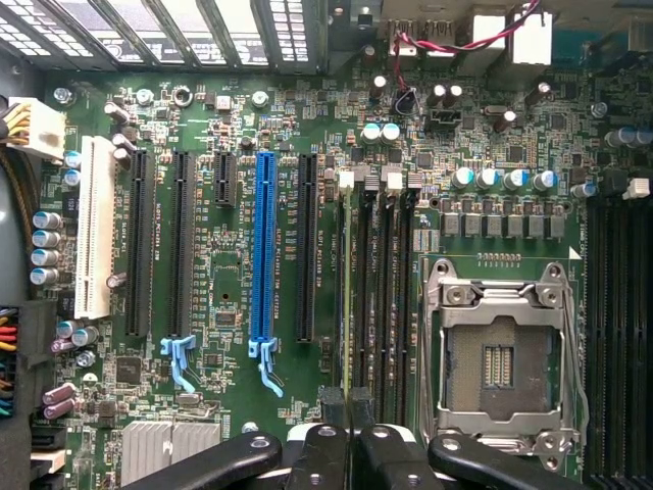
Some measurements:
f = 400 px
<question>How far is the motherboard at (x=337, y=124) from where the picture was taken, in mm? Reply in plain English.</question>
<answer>Relative to the camera, the motherboard at (x=337, y=124) sits at a depth of 202 mm.</answer>
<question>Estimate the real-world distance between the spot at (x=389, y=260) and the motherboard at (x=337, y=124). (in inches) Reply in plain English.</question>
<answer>The segment joining the spot at (x=389, y=260) and the motherboard at (x=337, y=124) has a length of 3 in.</answer>
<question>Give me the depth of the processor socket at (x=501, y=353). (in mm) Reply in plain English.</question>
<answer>The processor socket at (x=501, y=353) is at a depth of 196 mm.</answer>
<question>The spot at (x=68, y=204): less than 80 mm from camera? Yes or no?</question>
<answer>No</answer>
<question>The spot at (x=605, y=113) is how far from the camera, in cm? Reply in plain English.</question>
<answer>The distance between the lens and the spot at (x=605, y=113) is 20 cm.</answer>
